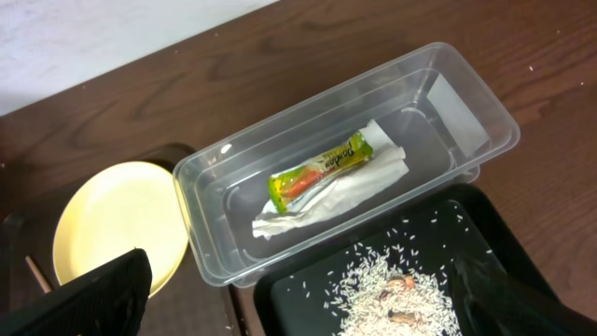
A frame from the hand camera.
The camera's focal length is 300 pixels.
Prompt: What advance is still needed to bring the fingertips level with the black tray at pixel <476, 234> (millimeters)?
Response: 209mm

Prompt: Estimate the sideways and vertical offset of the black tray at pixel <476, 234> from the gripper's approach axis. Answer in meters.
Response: 0.204m right and 0.141m down

